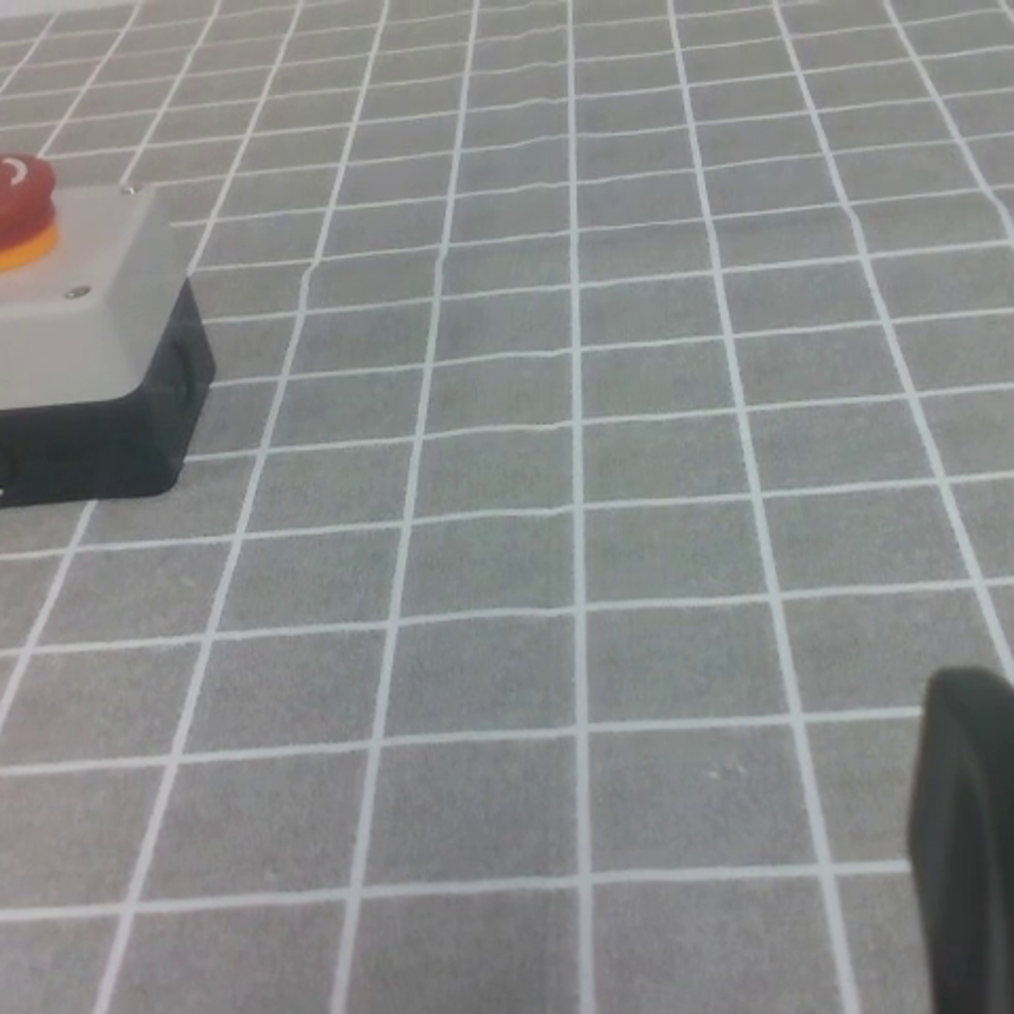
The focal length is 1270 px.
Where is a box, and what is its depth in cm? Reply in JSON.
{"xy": [9, 341], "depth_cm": 34.2}
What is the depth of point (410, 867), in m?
0.269
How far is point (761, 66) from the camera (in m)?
0.551
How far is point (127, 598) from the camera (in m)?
0.344
